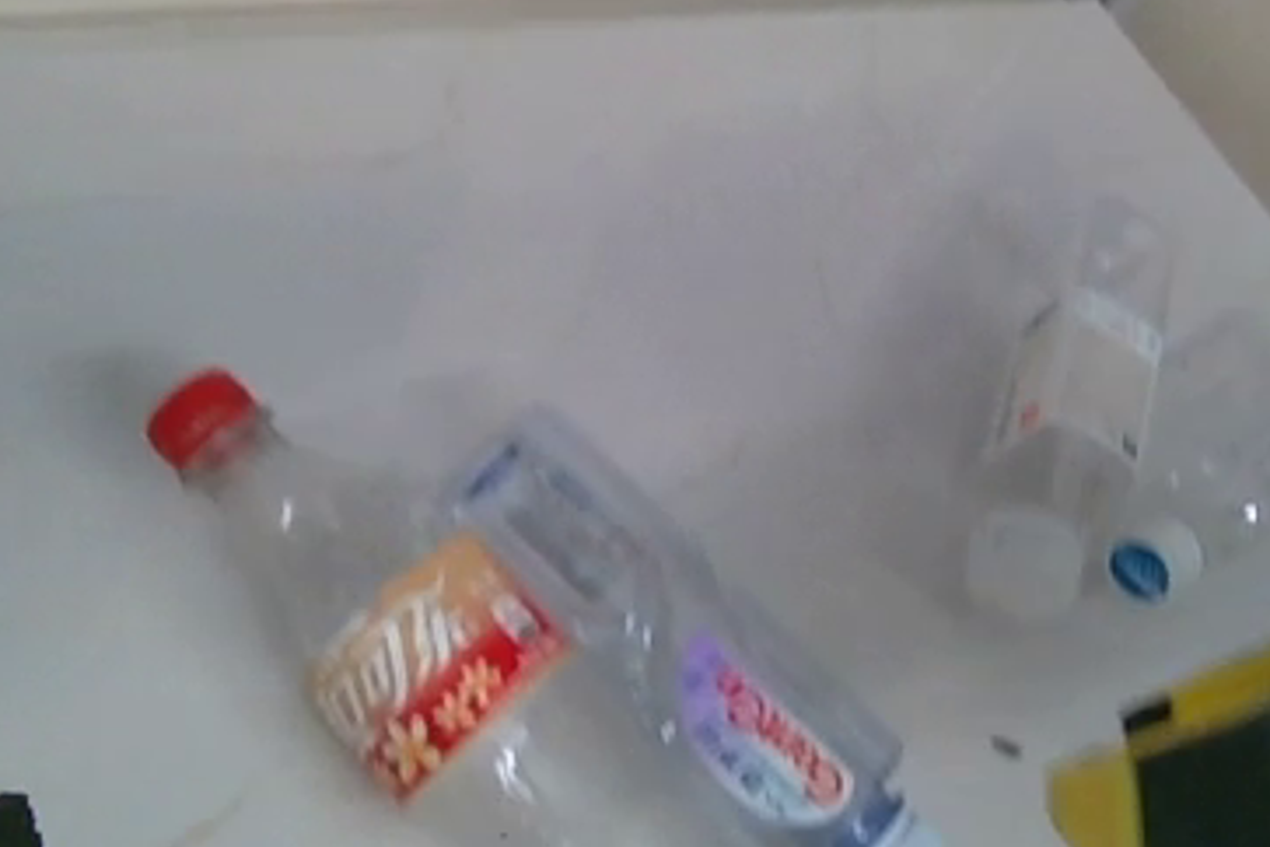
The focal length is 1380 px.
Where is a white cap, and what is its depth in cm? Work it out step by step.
Location: (1026, 551)
Opposite edges: (966, 550), (1082, 579)
Size in pixels = sqrt((1082 - 966)^2 + (579 - 550)^2) = 120 px
Physical size ≈ 4.1 cm
Depth = focal length * physical size / size in pixels = 1380 * 4.1 / 120 = 47.1 cm
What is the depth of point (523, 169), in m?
0.552
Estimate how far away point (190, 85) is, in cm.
50.6
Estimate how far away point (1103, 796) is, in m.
0.309
